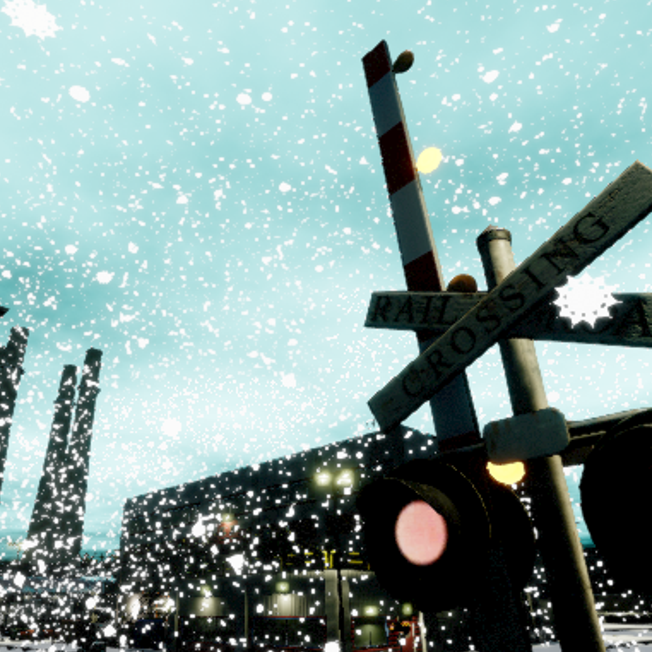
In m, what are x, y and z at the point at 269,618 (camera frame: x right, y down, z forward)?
(-3.60, 18.26, 33.45)

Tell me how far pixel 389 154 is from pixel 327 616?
103ft

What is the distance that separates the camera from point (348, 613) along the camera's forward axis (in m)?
30.4

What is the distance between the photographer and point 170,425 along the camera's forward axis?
415cm

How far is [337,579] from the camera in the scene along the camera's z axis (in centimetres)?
2984

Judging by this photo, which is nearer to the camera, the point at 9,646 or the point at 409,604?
the point at 409,604

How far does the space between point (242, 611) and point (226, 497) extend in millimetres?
17988

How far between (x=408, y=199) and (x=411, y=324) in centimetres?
105

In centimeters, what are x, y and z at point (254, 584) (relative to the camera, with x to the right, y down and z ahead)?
(-480, 1698, 3518)

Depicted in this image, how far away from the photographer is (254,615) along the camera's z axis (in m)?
34.3

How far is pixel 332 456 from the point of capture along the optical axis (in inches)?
1679

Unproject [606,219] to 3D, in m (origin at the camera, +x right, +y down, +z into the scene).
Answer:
(1.40, -0.53, 2.88)

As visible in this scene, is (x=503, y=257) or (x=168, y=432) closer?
(x=503, y=257)

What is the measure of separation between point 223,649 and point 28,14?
133 feet

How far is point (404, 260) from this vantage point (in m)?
3.91

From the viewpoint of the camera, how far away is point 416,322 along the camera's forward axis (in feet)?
11.6

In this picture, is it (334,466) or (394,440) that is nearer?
(394,440)

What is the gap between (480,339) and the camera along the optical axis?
10.3ft

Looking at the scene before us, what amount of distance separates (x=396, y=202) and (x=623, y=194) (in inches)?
64.3

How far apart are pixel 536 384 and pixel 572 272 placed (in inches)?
23.7

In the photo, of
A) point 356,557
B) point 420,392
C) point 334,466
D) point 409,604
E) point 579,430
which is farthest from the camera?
point 334,466

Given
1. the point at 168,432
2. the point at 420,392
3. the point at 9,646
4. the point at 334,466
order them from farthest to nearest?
the point at 9,646 → the point at 334,466 → the point at 168,432 → the point at 420,392

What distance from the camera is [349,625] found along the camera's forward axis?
30.2 metres
